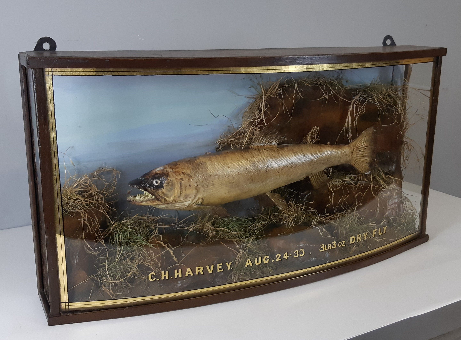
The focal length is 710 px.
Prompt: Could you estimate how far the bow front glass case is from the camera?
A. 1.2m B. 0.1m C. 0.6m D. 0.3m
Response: A

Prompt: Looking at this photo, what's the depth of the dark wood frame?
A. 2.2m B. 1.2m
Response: B

